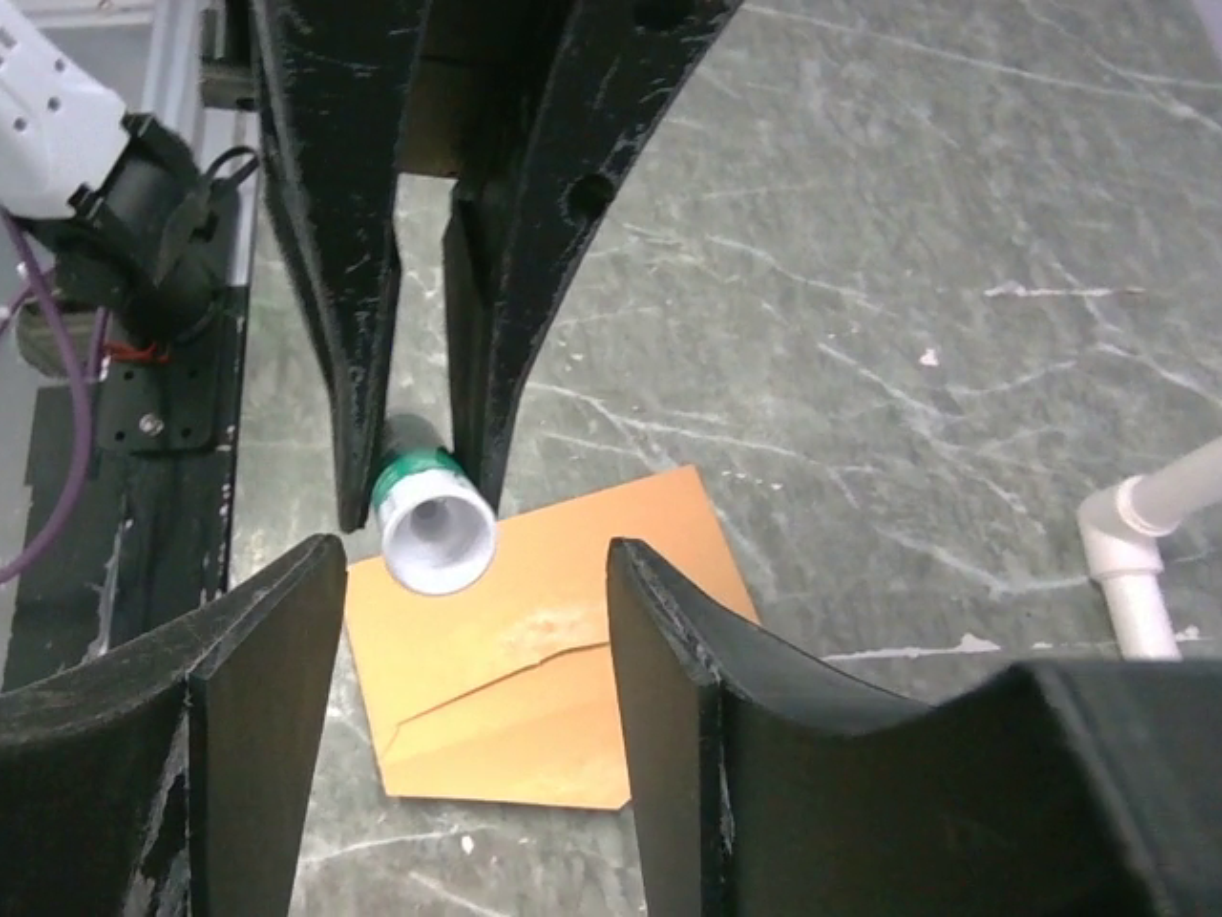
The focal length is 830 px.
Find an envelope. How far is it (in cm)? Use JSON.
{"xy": [484, 660], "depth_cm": 45.3}
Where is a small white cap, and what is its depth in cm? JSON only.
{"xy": [440, 524], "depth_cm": 14.2}
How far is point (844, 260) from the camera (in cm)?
54.7
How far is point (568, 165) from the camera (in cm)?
12.3
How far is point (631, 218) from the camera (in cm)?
56.1
